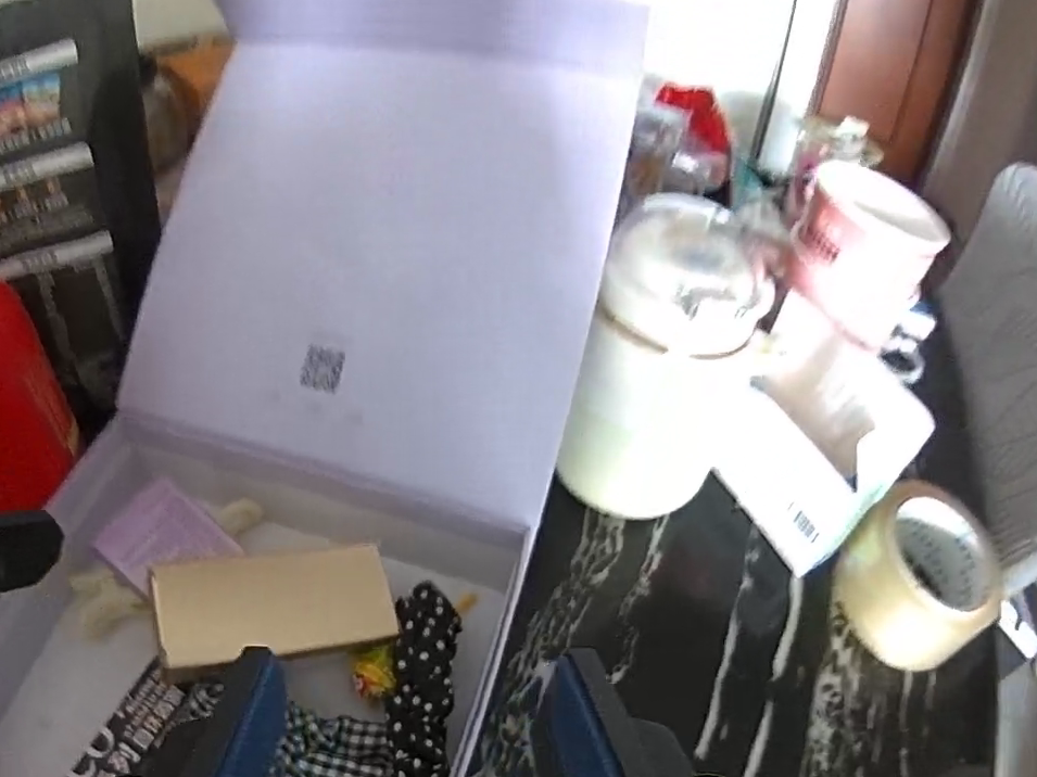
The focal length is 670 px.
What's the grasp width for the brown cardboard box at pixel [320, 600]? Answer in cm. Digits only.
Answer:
4.2
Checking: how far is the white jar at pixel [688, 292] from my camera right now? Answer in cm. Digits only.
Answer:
25.0
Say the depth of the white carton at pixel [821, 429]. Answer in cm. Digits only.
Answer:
31.5
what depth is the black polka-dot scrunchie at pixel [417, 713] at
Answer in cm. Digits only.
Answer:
25.1
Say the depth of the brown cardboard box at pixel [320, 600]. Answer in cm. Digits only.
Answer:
27.1
